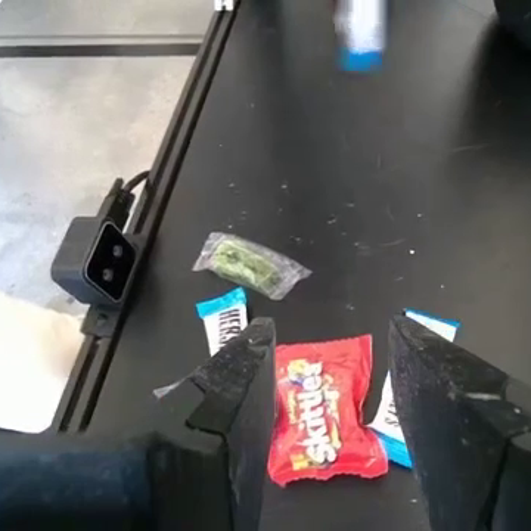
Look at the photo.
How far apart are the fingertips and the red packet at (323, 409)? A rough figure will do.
Around 16 cm to the red packet at (323, 409).

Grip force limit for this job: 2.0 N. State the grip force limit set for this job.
2.0 N

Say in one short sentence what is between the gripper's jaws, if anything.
A red Skittles packet is between the gripper's jaws.

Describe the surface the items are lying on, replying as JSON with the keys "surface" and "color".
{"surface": "flat tabletop", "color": "black"}

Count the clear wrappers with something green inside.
Just one

